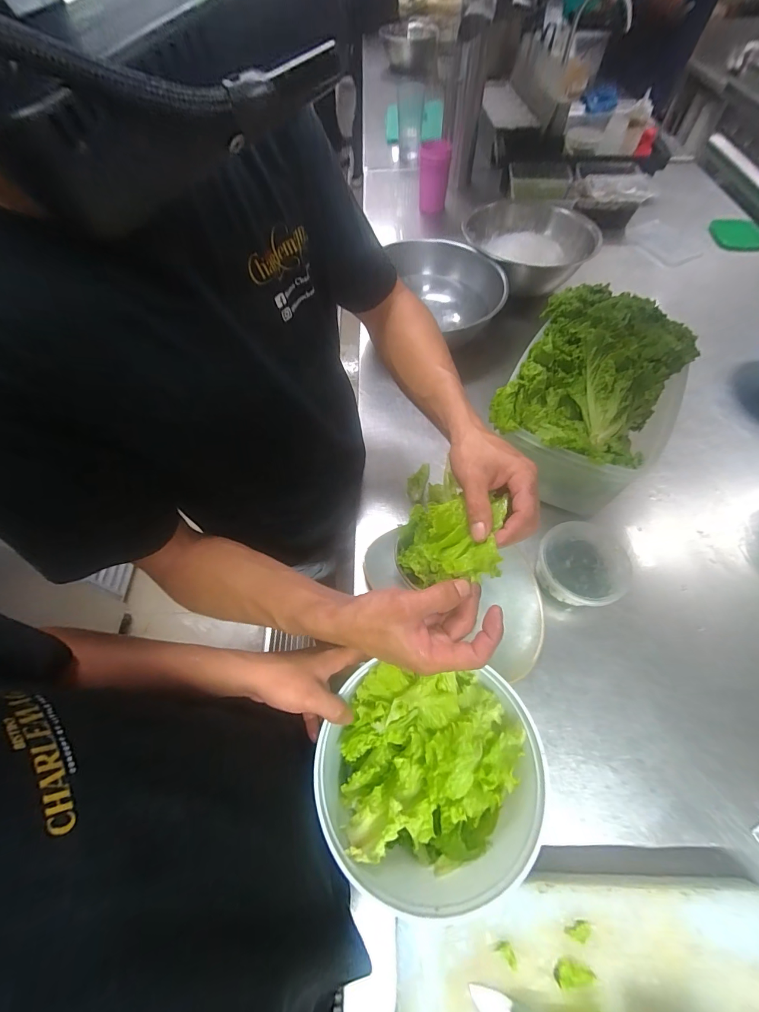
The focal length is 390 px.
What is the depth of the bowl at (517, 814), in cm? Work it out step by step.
Edge pixels: (476, 671), (475, 911)
Physical size ≈ 24.6 cm
Apparent size = √((476 - 475)² + (911 - 671)²) = 240 px
Distance = focal length · physical size / apparent size = 390 · 24.6 / 240 = 40.0 cm
